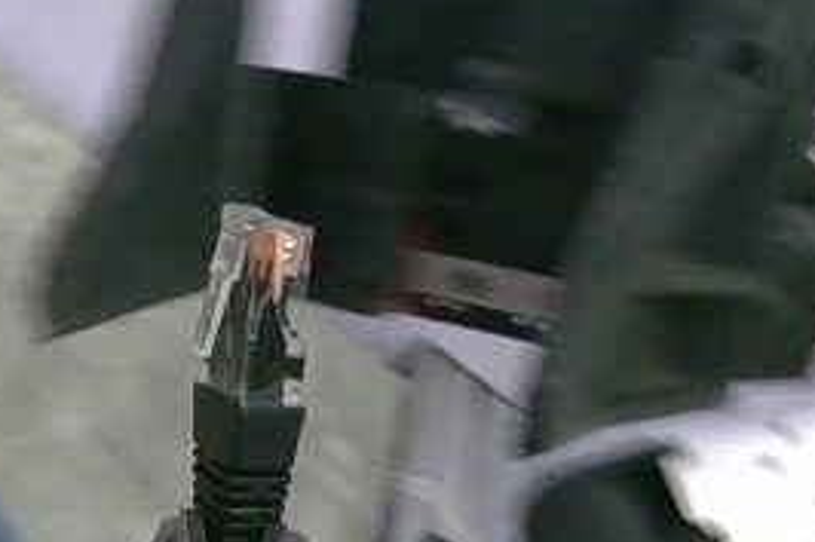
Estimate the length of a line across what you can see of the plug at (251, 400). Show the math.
Real size ≈ 1.3 cm
Edges: (195, 398), (302, 402)
Size in the image = √((302 − 195)² + (402 − 398)²) = 107 px
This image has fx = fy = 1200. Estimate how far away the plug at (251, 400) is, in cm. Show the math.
Depth = focal length × real size ÷ size in the image = 1200 × 1.3 ÷ 107 = 14.6 cm
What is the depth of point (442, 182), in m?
0.259
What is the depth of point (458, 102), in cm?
25.6
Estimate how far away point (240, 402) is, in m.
0.139
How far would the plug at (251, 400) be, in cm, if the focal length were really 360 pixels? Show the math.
Depth = focal length × real size ÷ size in the image = 360 × 1.3 ÷ 107 = 4.4 cm
